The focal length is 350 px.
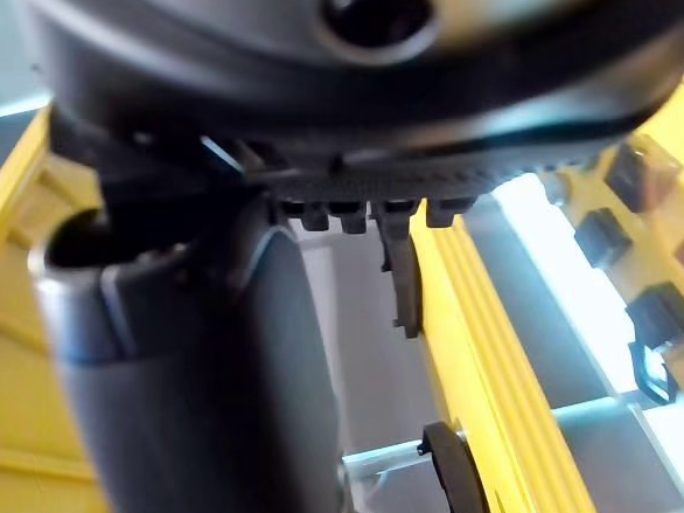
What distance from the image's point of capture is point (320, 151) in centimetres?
5.8

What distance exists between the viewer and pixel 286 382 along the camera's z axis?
0.201ft

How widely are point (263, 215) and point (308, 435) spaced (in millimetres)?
42

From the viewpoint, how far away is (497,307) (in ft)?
1.131

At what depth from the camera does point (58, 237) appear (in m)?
0.051

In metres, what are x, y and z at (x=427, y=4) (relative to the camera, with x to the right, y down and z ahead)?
(0.011, -0.032, 0.044)

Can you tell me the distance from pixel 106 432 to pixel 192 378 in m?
0.015

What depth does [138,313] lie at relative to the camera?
4.6 cm

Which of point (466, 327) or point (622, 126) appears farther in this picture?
point (466, 327)

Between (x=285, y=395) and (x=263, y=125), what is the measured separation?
0.145ft

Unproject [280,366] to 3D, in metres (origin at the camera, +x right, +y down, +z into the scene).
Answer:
(-0.011, 0.019, 0.060)

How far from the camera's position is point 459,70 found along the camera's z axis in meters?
0.049

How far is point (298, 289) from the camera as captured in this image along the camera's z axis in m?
0.071

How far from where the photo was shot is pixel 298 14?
0.044 metres

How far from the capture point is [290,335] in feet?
0.210

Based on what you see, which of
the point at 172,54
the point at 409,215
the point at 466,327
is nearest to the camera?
the point at 172,54

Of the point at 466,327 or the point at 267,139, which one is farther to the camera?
the point at 466,327

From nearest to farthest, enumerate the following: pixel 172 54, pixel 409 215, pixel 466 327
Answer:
pixel 172 54, pixel 409 215, pixel 466 327

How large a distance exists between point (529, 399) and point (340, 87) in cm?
33.3

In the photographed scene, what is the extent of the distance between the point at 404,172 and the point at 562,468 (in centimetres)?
32.0

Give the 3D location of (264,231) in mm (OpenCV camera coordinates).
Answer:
(-13, -4, 61)

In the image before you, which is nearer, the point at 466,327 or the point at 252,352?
the point at 252,352

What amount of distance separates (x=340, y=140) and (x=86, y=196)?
50.5 centimetres
